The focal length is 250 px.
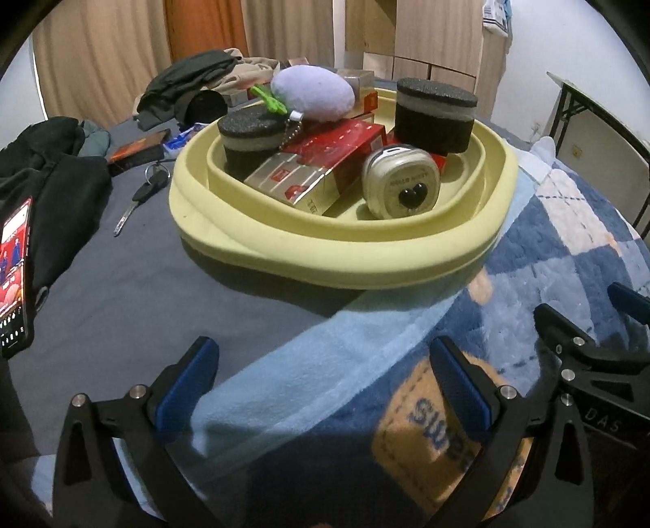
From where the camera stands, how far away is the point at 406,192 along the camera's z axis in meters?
0.106

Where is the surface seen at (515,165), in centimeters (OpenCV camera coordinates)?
(12.2, -6.4, 11.4)

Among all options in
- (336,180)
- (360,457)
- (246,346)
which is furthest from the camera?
(336,180)

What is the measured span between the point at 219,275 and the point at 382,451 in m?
0.105

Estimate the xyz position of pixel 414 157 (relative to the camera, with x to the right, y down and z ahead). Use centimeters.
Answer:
(4.0, -4.8, 9.7)

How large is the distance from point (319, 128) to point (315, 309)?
0.103 metres

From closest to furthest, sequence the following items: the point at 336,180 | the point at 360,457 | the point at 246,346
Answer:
the point at 360,457 → the point at 246,346 → the point at 336,180

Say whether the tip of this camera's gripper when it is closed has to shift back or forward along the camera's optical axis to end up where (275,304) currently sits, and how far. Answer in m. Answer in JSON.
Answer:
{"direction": "back", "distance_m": 0.025}

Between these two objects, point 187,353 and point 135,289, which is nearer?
point 187,353

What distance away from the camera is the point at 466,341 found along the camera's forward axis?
0.281 feet

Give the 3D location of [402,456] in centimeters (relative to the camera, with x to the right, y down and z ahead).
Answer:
(2.8, 6.7, 6.5)

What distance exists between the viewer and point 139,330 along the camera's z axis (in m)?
0.097

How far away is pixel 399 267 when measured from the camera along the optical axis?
0.076m

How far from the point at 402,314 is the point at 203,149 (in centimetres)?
15.7

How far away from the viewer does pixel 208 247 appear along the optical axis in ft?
0.301

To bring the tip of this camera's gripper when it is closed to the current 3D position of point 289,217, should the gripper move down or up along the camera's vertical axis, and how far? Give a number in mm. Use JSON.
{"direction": "up", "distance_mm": 54}

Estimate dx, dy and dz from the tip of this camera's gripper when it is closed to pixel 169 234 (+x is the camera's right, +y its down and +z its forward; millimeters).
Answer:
(-95, -55, 3)

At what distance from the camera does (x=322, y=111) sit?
0.377ft

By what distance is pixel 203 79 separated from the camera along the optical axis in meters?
0.231

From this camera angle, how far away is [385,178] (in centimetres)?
9.8

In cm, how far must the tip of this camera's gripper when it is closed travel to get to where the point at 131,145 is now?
30.2

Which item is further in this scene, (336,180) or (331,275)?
(336,180)

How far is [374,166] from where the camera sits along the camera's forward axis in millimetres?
100

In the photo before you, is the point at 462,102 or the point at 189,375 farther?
the point at 462,102

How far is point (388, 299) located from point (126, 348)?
12.6cm

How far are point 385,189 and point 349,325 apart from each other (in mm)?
59

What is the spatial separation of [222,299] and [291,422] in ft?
0.206
